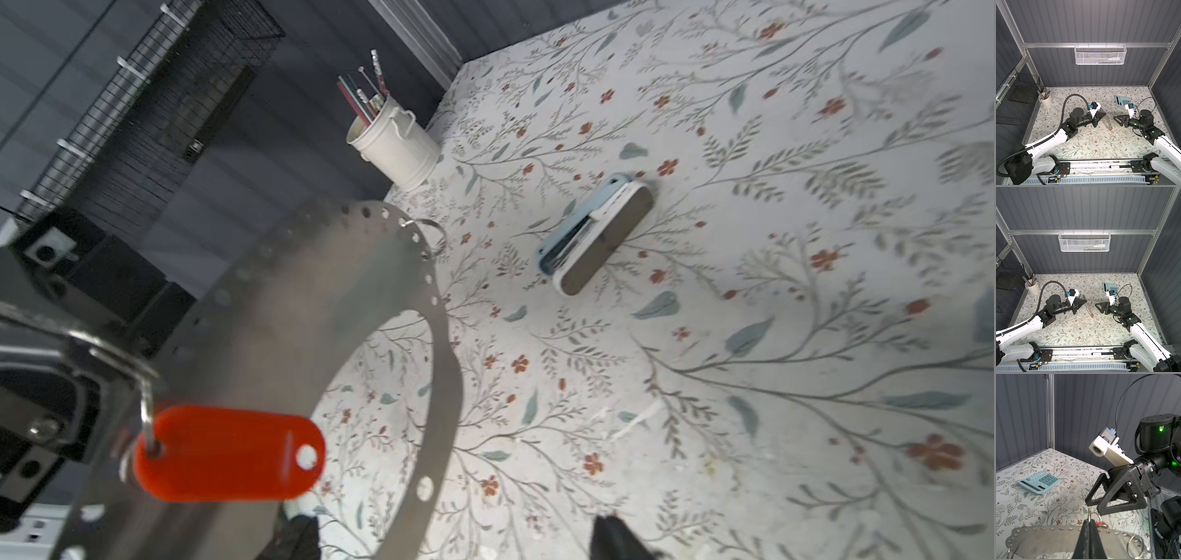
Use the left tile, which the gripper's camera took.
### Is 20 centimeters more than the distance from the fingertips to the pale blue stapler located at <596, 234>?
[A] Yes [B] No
B

